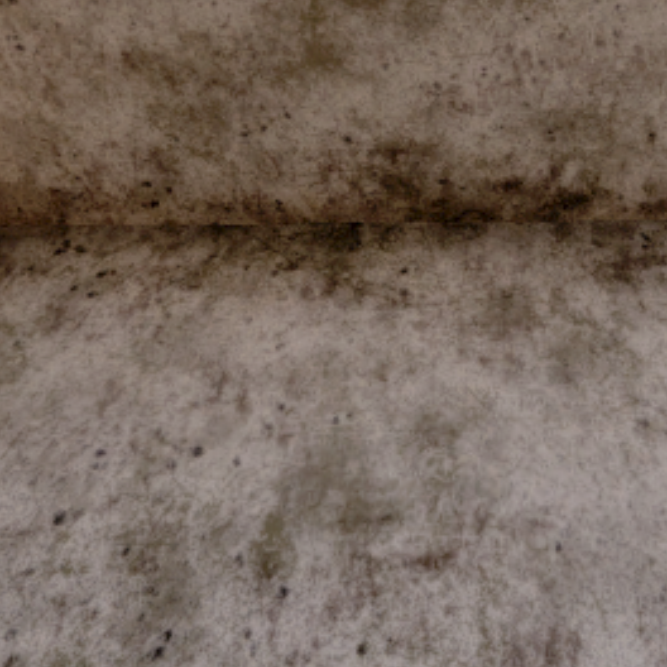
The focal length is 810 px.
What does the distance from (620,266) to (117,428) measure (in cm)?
133

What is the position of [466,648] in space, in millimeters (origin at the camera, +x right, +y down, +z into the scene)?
(252, 544, 1522)

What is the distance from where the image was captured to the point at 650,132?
207 cm

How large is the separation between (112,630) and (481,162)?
140 cm

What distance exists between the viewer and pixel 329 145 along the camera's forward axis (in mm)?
2263

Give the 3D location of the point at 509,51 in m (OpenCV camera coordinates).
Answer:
(0.46, -0.73, 1.97)

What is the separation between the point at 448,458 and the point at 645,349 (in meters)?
0.57

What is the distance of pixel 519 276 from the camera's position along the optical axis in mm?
2181

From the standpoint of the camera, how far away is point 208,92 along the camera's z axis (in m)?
2.20

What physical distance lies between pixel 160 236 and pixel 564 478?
1.40 meters

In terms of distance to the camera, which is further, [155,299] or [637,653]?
[155,299]

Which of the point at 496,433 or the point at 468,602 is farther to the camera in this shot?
the point at 496,433

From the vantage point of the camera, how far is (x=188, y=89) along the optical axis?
221 cm

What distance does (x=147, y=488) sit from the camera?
1876 millimetres

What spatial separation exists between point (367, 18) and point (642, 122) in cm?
80

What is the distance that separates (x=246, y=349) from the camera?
6.98 ft

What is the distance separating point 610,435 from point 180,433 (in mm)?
962

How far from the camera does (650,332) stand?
1969 millimetres

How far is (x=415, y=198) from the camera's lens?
7.71 ft

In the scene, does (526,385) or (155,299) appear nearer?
(526,385)

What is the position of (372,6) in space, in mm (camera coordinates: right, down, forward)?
(101, -825, 1947)

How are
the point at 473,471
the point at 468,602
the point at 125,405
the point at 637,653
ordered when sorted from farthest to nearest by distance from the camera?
the point at 125,405 → the point at 473,471 → the point at 468,602 → the point at 637,653

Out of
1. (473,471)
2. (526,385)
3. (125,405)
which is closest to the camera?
(473,471)
